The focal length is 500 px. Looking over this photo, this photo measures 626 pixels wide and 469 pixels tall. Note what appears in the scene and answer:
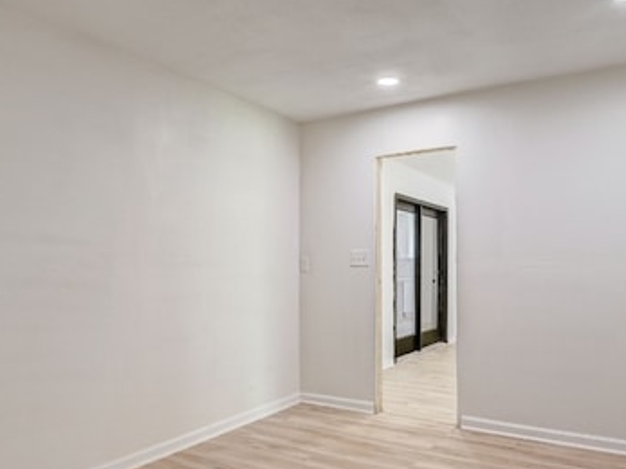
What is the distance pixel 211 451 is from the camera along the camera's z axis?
3.40 meters

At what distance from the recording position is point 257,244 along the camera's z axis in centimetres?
427

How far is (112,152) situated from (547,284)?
297 centimetres

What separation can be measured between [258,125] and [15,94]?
6.19ft

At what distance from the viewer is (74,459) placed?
2.89 m

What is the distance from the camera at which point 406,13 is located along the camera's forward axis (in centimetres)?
273

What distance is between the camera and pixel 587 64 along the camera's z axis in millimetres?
3246

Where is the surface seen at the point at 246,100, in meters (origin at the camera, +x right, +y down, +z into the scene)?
(-0.51, -1.06, 4.20)

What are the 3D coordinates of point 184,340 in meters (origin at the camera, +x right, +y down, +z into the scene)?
(-0.88, 0.75, 3.57)

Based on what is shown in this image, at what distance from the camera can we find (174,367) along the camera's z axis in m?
3.49

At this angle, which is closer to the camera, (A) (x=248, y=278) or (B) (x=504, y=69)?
(B) (x=504, y=69)

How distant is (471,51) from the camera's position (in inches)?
124

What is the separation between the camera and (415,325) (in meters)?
7.17

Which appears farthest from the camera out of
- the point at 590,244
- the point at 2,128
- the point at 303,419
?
the point at 303,419

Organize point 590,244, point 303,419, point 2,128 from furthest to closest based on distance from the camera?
point 303,419
point 590,244
point 2,128

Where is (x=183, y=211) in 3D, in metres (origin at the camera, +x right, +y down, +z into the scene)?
(-0.88, -0.14, 3.63)

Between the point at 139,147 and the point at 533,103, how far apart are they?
2710mm

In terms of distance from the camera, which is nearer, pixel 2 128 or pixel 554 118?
pixel 2 128

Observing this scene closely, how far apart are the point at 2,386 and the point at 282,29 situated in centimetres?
238

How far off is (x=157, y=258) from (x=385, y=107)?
220cm

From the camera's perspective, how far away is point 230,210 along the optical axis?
13.2 feet

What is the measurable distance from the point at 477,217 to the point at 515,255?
0.40 metres

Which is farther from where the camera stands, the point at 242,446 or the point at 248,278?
the point at 248,278
